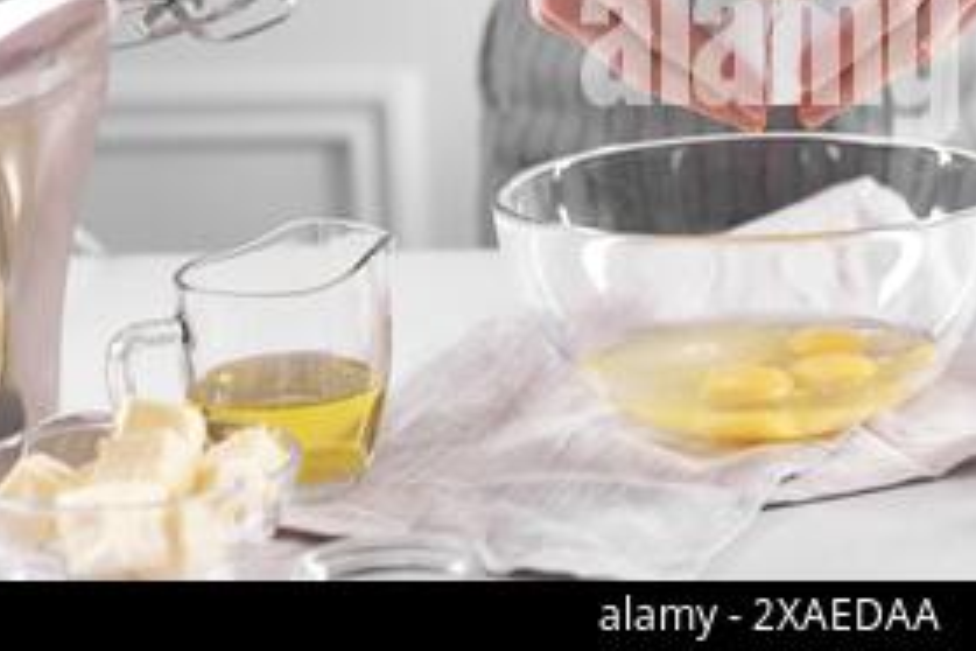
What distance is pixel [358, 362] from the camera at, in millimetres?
Roughly 1317 millimetres from the viewpoint.
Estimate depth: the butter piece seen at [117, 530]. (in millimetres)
1153 millimetres or so.
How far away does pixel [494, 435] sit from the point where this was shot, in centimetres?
Close to 135.3 centimetres.
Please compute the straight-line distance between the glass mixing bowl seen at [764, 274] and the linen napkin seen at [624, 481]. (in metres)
Looks like 0.103 metres.
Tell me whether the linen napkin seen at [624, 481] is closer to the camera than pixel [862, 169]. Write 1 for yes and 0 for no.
1
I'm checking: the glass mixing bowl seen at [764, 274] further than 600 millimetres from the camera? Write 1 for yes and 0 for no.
1
